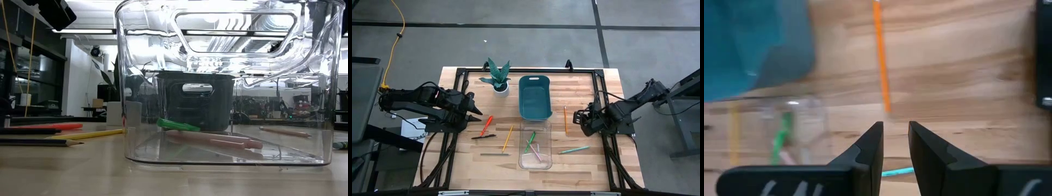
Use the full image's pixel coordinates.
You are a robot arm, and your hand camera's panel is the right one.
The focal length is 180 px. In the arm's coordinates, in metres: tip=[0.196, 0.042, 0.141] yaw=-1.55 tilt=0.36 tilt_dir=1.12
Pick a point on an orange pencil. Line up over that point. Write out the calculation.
Orange pencil: at (881, 57)
Spot straight below the gripper: (923, 90)
Error right in the picture ≈ -0.064 m
Error up in the picture ≈ 0.048 m
Picture right, in the arm's axes = (cos(yaw), sin(yaw)) = (cos(-1.55), sin(-1.55)) = (0.021, -1.000)
Picture up, in the arm's axes = (-sin(yaw), cos(yaw)) = (1.000, 0.021)
Move = error right × picture right + error up × picture up = -0.064 × (0.021, -1.000) + 0.048 × (1.000, 0.021) = (0.047, 0.065) m
Goal = tip + move = (0.196, 0.042) + (0.047, 0.065) = (0.243, 0.107) m
Length of the move = √(0.047² + 0.065²) = 0.080 m
Lined up already (within 0.02 m)? 0.080 ≥ 0.02, so no
